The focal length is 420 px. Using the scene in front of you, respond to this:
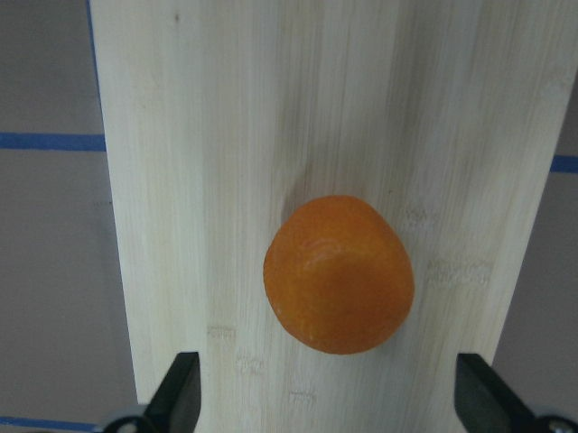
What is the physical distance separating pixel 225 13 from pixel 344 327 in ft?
0.53

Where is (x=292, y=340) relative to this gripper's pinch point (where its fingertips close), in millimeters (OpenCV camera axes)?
(-12, 24, 119)

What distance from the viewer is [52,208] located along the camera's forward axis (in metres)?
0.26

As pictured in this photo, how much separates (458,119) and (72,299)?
0.882 ft

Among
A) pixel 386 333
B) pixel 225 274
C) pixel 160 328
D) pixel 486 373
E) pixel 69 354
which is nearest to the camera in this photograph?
pixel 486 373

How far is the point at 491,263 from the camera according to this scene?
249 millimetres

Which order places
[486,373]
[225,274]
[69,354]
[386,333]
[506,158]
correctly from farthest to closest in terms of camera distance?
[69,354]
[225,274]
[506,158]
[386,333]
[486,373]

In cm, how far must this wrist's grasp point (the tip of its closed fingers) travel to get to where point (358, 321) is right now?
3.4

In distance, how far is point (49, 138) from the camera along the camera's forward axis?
0.793ft

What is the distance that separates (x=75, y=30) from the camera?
0.22 m

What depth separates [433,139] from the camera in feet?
0.73

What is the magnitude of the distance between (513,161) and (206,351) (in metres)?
0.22

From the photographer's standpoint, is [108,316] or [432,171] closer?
[432,171]

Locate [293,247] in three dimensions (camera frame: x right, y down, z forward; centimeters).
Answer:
(0.1, 1.4, 19.5)

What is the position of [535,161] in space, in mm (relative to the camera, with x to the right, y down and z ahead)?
(130, -30, 223)

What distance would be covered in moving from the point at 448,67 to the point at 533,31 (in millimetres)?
41

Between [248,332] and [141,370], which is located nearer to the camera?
[248,332]

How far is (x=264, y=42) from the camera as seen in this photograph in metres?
0.21

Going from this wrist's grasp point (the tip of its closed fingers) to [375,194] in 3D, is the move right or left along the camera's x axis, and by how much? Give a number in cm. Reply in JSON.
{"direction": "right", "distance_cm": 3.5}

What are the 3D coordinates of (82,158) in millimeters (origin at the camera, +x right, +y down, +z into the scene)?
(-122, -35, 245)

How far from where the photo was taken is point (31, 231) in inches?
10.51

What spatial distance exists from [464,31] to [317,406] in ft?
0.83

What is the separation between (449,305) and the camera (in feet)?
0.86

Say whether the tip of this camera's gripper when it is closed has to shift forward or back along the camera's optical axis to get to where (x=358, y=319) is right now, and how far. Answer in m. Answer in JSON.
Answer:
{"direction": "forward", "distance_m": 0.027}

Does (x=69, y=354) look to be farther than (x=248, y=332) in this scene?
Yes

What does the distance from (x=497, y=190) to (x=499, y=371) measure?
13.7 cm

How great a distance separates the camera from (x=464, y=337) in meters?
0.27
